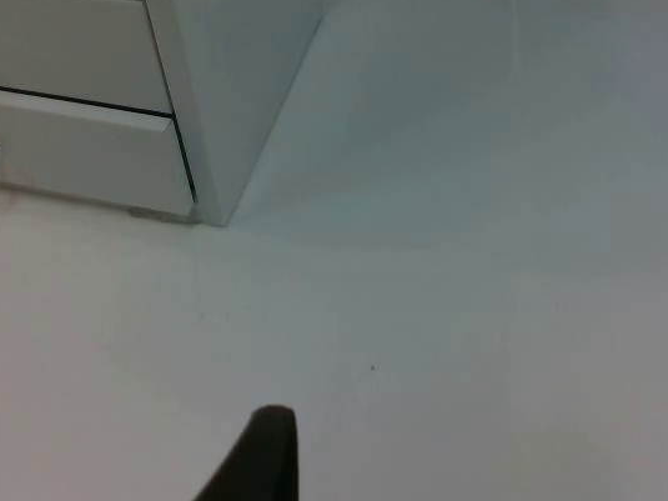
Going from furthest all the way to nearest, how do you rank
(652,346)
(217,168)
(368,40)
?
(368,40), (217,168), (652,346)

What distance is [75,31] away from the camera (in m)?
0.418

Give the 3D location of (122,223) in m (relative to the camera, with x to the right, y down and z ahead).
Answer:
(-0.146, -0.019, 0.528)

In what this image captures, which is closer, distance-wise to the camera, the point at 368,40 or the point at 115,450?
the point at 115,450

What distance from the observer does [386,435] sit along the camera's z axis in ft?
1.371

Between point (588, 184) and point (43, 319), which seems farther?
point (588, 184)

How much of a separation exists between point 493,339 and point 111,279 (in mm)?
246

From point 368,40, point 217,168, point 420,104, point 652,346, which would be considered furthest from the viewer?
point 368,40

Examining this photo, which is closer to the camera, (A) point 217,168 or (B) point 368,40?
(A) point 217,168

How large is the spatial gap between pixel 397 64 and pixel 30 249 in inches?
12.72

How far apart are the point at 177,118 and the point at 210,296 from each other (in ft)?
0.375

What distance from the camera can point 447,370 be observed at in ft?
1.452

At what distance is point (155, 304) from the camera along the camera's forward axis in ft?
1.578

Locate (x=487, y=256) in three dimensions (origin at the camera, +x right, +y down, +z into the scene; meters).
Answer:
(0.100, 0.004, 0.498)

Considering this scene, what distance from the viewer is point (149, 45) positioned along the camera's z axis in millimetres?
412

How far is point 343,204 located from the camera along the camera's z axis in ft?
1.746

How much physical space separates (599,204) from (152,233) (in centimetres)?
30.6

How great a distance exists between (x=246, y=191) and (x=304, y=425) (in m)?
0.190

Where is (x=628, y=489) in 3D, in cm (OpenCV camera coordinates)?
(15.1, 12.3, 39.4)

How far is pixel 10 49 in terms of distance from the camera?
1.447 ft

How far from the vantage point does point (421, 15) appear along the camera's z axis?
2.232 feet

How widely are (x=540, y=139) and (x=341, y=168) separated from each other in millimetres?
150

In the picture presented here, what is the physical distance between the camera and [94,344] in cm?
46.3
